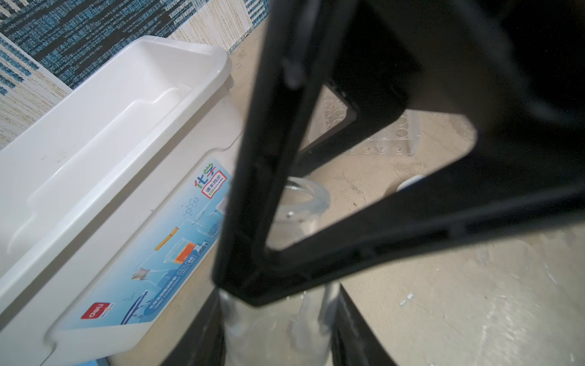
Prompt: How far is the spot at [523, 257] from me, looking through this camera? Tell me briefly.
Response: Close to 0.183 meters.

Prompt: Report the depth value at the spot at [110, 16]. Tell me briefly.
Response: Approximately 0.402 meters.

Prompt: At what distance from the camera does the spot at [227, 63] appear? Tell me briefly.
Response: 0.172 meters or so.

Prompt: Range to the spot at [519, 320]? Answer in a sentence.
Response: It's about 0.167 meters away.

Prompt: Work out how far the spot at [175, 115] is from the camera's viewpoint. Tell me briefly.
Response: Depth: 0.155 meters.

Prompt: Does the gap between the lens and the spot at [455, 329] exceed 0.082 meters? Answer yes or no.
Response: yes

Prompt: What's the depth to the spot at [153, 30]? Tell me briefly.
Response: Somewhere near 0.458 meters.

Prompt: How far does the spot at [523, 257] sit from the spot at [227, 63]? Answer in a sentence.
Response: The distance is about 0.305 meters.

